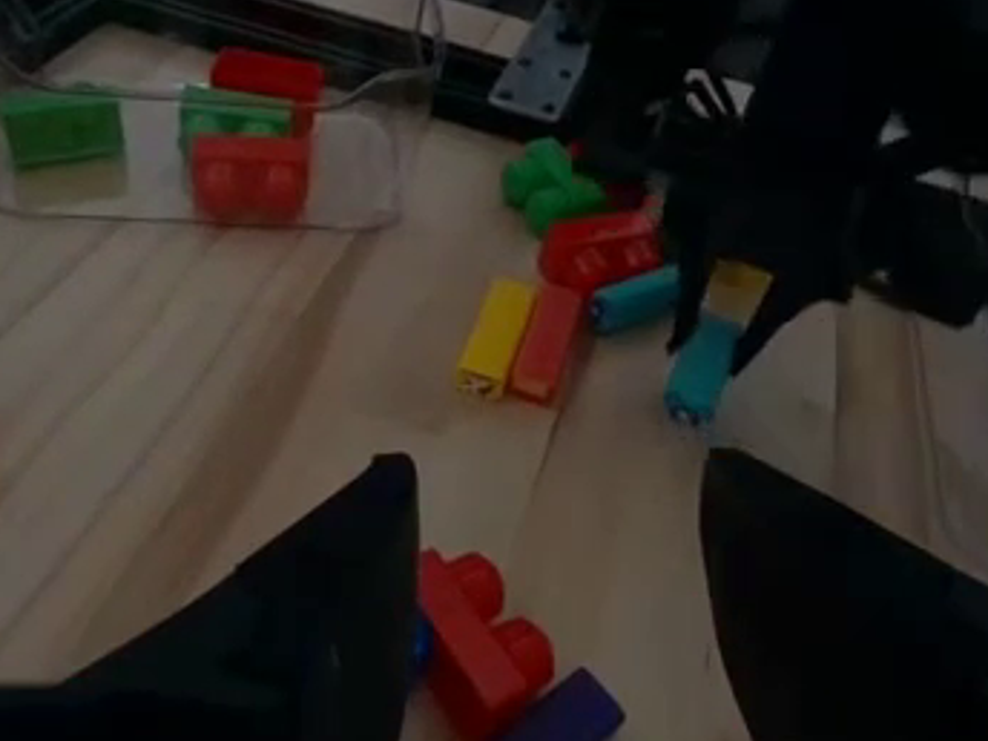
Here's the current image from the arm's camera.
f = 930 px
**Question:** Is the red two-stud block seen at x=598, y=251 left or right of the gripper, and by how much? Round it.
**Answer:** About 5 centimetres to the right.

**Question:** How far is the fingertip position from the yellow bar seen at x=495, y=334? Round it.
**Answer:** Something like 36 centimetres.

**Question:** How far should I advance the hand so its fingertips are level with the red two-stud block seen at x=598, y=251? Round it.
**Answer:** 40 centimetres or so.

